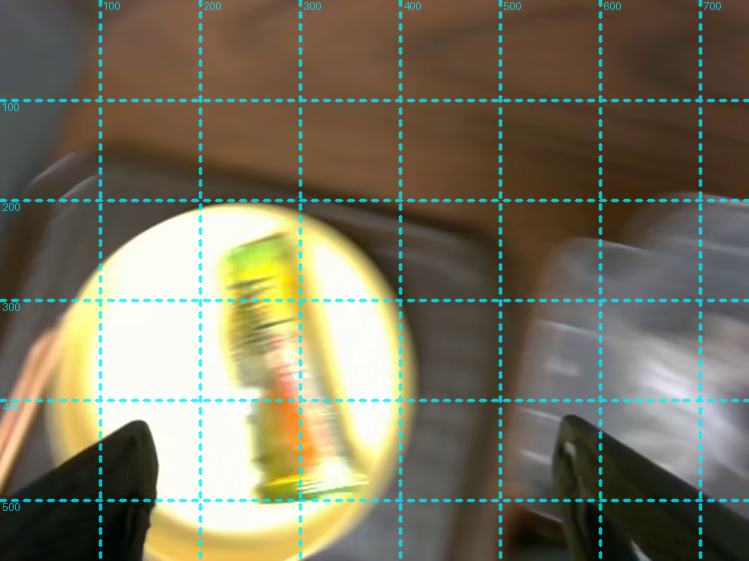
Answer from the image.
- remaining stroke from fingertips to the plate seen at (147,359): 6.6 inches.
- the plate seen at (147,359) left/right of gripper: Left.
